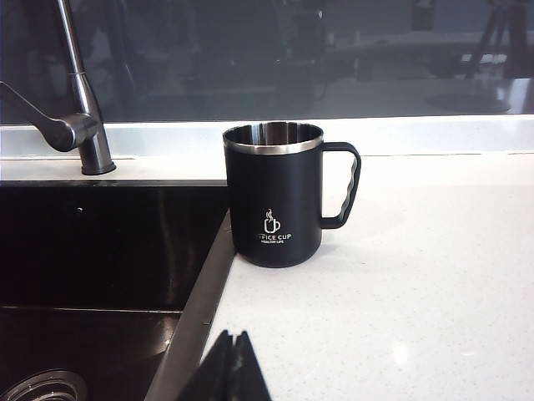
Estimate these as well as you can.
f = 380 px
Query: From where the camera stands, is the faucet or the mug closer?
Result: mug
Query: The mug less wide than 3 in?
Result: no
